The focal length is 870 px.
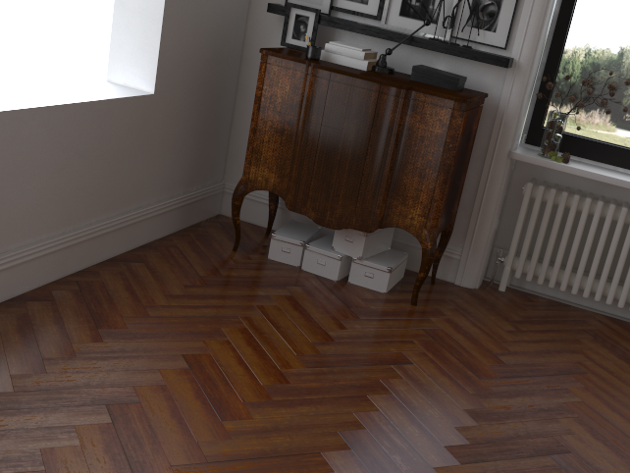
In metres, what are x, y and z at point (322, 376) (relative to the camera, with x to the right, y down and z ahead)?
(0.03, 0.63, 3.89)

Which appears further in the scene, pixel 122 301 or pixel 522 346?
pixel 522 346

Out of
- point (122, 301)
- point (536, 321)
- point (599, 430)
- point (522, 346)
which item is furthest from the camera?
point (536, 321)

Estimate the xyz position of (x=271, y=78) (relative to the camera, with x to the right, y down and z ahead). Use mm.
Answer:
(-241, -881, 4964)

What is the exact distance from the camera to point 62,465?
2.92 metres

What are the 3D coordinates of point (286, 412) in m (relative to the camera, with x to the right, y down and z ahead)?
(-0.12, 0.71, 3.51)

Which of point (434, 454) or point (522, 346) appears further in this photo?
point (522, 346)

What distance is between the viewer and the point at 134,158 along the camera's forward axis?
15.8 feet

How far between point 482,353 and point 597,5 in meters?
2.23

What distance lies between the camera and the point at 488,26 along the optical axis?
5060 millimetres

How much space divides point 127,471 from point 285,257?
96.3 inches

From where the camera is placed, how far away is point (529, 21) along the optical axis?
497 centimetres

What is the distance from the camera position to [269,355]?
4000 millimetres

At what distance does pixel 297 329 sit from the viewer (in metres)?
4.35

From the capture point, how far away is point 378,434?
347 cm

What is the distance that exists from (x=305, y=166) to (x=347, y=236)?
0.49m

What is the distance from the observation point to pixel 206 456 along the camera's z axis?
3.11m

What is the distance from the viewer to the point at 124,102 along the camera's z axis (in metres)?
4.58

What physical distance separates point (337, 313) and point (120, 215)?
129 cm

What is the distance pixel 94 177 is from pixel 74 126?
0.35 metres

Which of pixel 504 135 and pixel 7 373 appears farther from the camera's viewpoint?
pixel 504 135

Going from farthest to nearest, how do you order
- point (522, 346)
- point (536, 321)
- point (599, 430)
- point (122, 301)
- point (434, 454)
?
point (536, 321) → point (522, 346) → point (122, 301) → point (599, 430) → point (434, 454)

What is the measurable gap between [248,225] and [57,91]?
181cm
